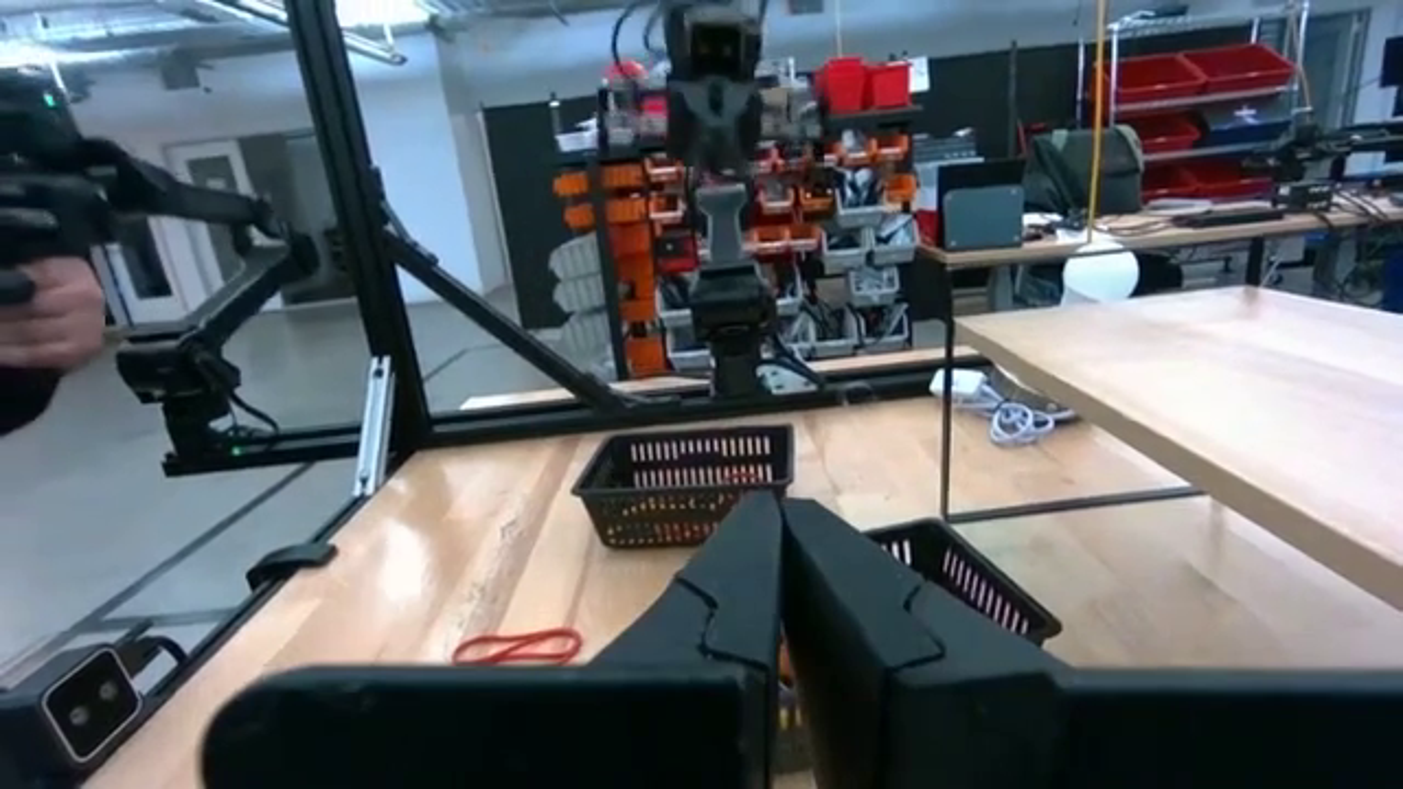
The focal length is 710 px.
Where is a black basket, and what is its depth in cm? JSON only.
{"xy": [709, 461], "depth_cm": 59.1}
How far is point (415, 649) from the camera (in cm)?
42.8
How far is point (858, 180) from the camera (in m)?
2.239
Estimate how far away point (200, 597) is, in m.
2.182
